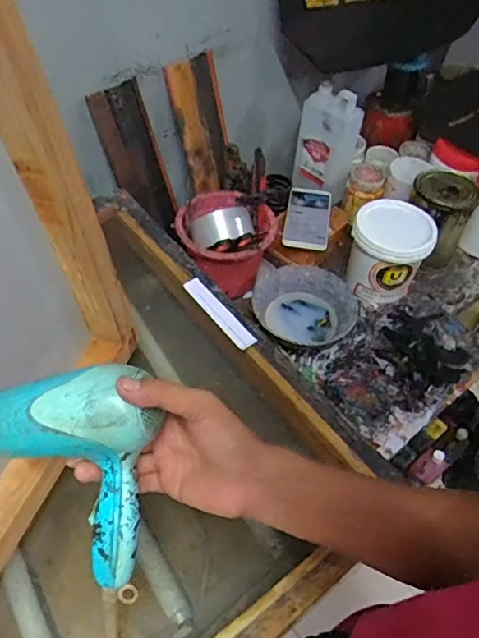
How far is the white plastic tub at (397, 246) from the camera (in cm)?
86.0
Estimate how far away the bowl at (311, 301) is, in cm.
82.8
